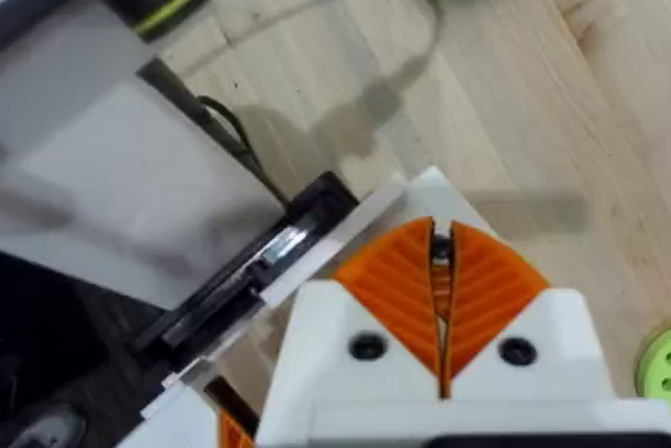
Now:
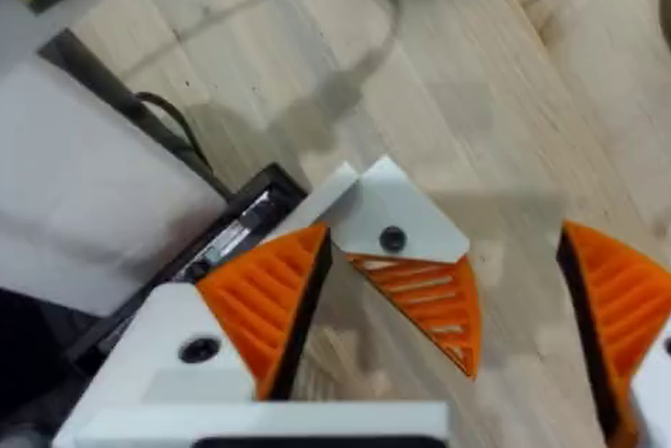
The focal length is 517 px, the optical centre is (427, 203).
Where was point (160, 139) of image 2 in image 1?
[225, 144]
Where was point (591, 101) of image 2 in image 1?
[628, 110]
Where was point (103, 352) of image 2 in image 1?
[169, 342]
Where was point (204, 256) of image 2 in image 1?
[261, 256]
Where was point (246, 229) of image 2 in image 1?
[302, 233]
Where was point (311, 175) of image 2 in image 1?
[351, 177]
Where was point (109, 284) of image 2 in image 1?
[176, 281]
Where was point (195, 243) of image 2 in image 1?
[254, 244]
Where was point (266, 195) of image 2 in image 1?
[321, 201]
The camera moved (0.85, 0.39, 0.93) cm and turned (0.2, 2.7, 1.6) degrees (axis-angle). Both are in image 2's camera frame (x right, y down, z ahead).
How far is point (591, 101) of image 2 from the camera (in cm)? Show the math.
Same point in image 1: (628, 110)
Lens distortion: small
Without the rotation = (628, 110) rotated by (-0.2, -2.7, -1.6) degrees = (598, 108)
Disparity in x = 598 - 591 = 7 px, too small to triangulate
Estimated depth ≈ 37.9 cm
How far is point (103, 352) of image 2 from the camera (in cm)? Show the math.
Same point in image 1: (169, 342)
Lens distortion: small
Without the rotation = (169, 342) rotated by (-0.2, -2.7, -1.6) degrees = (142, 355)
Disparity in x = 142 - 103 = 39 px
Pixels from centre = 142 - 427 = -285 px
Depth = (focal length * move right - pixels from centre * move ahead) / disparity = (517 * 0.85 - (-285) * 0.93) / 39 = (439.45 - (-265.05)) / 39 = 704.5 / 39 = 18.1 cm
